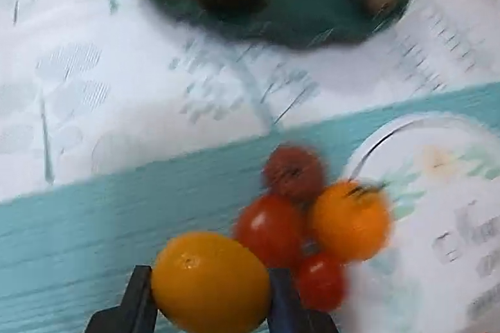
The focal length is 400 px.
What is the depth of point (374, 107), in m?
0.231
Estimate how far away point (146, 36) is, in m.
0.251
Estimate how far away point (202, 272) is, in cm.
9.8
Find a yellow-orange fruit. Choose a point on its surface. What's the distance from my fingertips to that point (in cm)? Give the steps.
Where the fingertips would meet: pixel (204, 282), depth ~ 13.1 cm
Yellow-orange fruit: pixel (211, 285), depth ~ 9.8 cm
Forward = object depth - fingertip depth = 9.8 - 13.1 = -3.3 cm
Right of the fingertips ~ 0.2 cm
Down from the fingertips ~ -0.8 cm
Distance = sqrt(forward**2 + right**2 + down**2) = sqrt((-3.3)**2 + 0.2**2 + (-0.8)**2) = 3.4 cm
